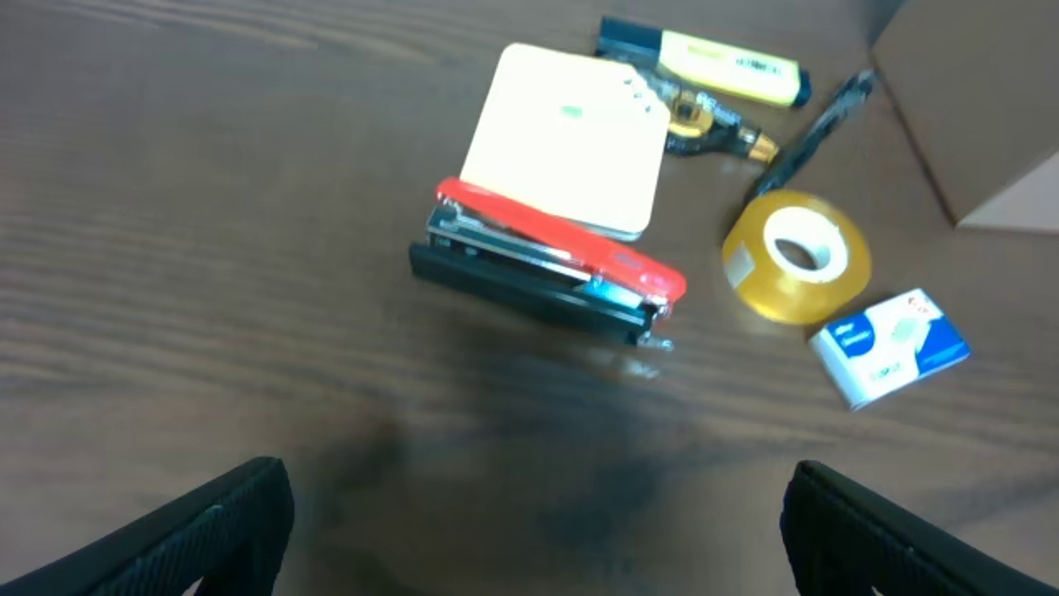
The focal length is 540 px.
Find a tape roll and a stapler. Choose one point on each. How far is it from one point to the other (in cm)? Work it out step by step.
Tape roll: at (796, 295), depth: about 20.8 cm
Stapler: at (502, 250), depth: about 20.0 cm
Offset in the image plane: about 11.5 cm
Depth offset = 20.8 - 20.0 = 0.8 cm
Distance = sqrt(offset in the image plane^2 + depth offset^2) = sqrt(11.5^2 + 0.8^2) = 11.5 cm
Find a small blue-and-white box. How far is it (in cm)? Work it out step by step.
Location: (896, 341)
Edge pixels: (871, 307), (907, 383)
Span in the image = sqrt((907 - 871)^2 + (383 - 307)^2) = 84 px
True span: about 3.1 cm
Depth = focal length * true span / span in the image = 540 * 3.1 / 84 = 19.9 cm
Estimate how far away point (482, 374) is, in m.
0.194
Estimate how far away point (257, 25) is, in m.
0.270
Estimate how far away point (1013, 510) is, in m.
0.191
